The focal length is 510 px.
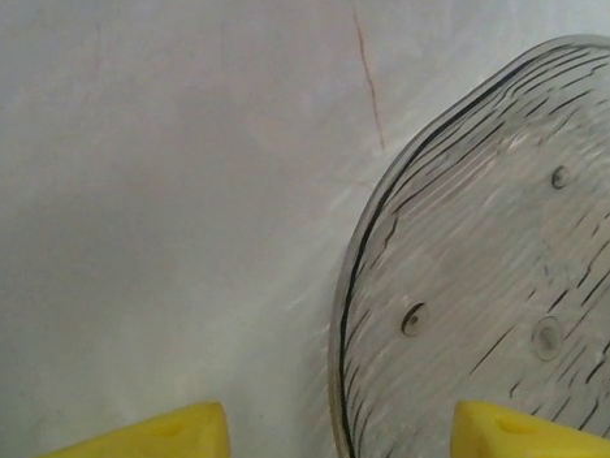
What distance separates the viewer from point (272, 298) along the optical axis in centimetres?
10.6

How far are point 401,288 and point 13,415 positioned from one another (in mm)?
80

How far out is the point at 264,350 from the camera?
0.342 feet

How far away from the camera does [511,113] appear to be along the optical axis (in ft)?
0.447

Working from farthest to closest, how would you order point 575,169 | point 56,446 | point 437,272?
1. point 575,169
2. point 437,272
3. point 56,446

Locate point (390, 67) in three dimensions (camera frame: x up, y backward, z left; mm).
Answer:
(38, -120, -20)

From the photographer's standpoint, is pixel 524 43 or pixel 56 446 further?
pixel 524 43

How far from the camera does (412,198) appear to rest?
121 millimetres

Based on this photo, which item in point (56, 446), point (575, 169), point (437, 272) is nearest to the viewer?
point (56, 446)

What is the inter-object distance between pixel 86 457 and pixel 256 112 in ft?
0.225

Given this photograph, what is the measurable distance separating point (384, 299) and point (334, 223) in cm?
2.1

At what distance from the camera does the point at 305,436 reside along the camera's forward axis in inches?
4.21

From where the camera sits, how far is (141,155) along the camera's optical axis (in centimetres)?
9.6

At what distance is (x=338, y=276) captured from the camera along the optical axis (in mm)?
112

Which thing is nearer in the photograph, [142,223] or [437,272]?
[142,223]

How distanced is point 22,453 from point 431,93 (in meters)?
0.112

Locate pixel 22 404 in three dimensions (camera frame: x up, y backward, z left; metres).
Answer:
(-0.029, -0.086, 0.047)

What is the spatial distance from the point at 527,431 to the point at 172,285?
0.066 metres

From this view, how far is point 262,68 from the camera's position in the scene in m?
0.107

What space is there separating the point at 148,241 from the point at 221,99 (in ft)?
0.103

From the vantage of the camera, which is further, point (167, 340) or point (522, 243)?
point (522, 243)

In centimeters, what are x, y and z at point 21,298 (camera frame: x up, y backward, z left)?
(-1.2, -8.7, 4.7)

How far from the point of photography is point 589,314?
14.5cm
